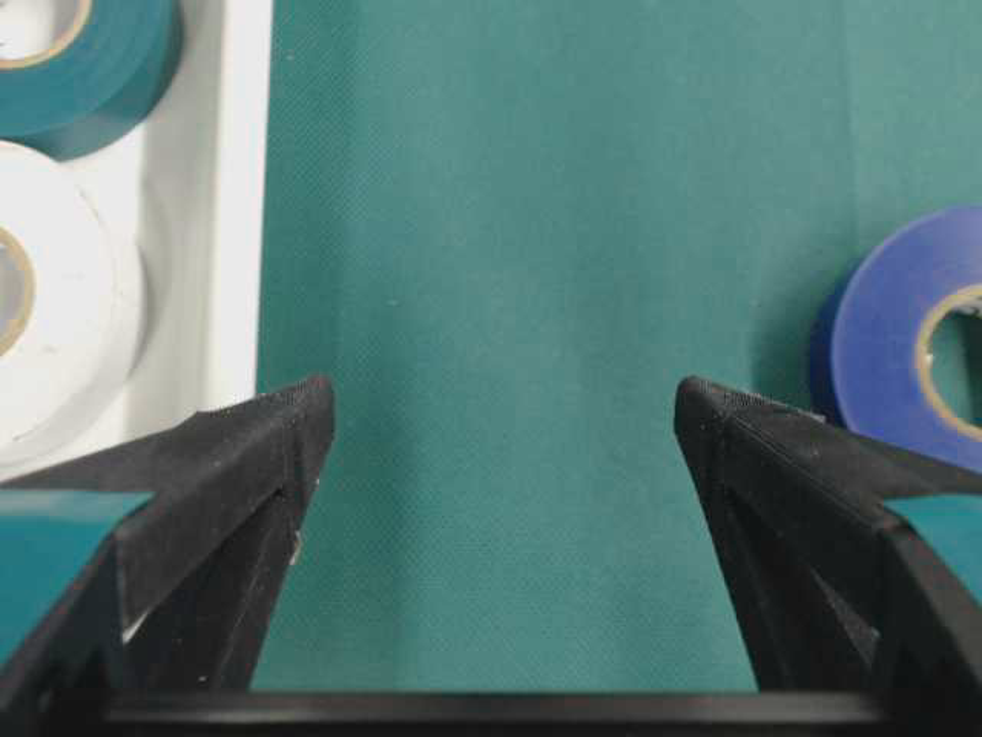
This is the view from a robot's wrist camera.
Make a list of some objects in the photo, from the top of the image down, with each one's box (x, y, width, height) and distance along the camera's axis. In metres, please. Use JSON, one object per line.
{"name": "blue tape roll", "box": [0, 0, 181, 160], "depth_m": 0.234}
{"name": "white tray", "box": [0, 0, 272, 481], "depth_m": 0.248}
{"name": "white tape roll", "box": [0, 141, 143, 324], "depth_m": 0.224}
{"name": "blue tape roll", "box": [810, 207, 172, 264], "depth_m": 0.222}

